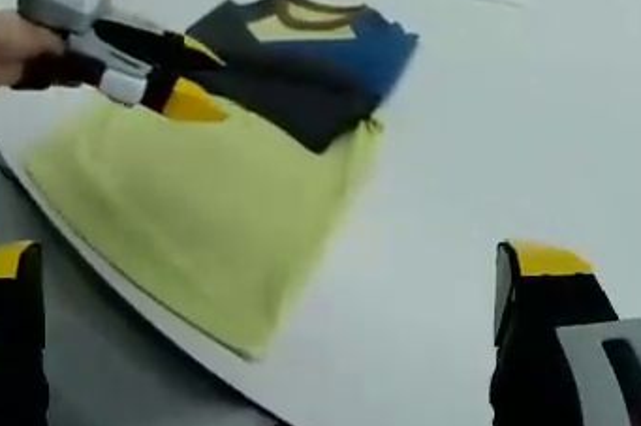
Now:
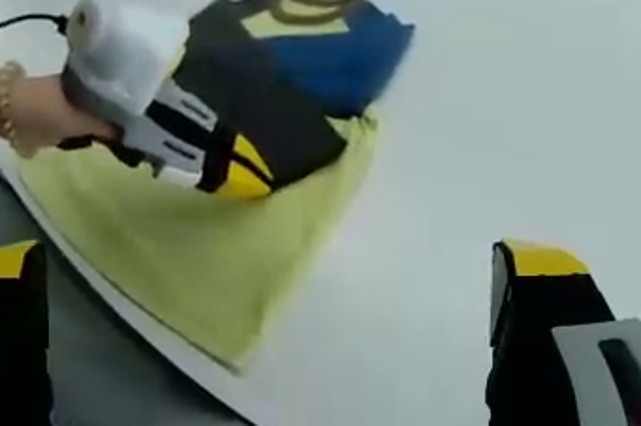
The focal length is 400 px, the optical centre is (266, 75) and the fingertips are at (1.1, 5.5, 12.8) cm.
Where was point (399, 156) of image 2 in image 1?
[403, 161]
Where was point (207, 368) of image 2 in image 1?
[220, 356]
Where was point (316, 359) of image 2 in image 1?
[327, 348]
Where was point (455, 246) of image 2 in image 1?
[458, 247]
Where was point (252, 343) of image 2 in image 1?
[266, 333]
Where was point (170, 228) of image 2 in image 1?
[180, 219]
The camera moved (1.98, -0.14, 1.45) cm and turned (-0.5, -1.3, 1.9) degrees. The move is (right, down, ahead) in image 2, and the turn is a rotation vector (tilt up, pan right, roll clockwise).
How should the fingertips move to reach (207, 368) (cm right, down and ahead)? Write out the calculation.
Same point in image 1: (220, 356)
Lens distortion: too large to triangulate
Depth: about 21.6 cm
Right of the camera: about -4.0 cm
Down from the camera: about 20.1 cm
Offset = (right, down, depth) - fingertips = (-4.0, 20.1, 21.6) - (1.1, 5.5, 12.8) = (-5.1, 14.6, 8.8) cm
Would closing now pinch that exact spot? no
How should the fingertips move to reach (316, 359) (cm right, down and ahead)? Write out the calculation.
Same point in image 1: (327, 348)
Lens distortion: too large to triangulate
Depth: about 20.8 cm
Right of the camera: about 3.2 cm
Down from the camera: about 18.4 cm
Offset = (right, down, depth) - fingertips = (3.2, 18.4, 20.8) - (1.1, 5.5, 12.8) = (2.1, 12.9, 8.0) cm
Would closing now pinch that exact spot? no
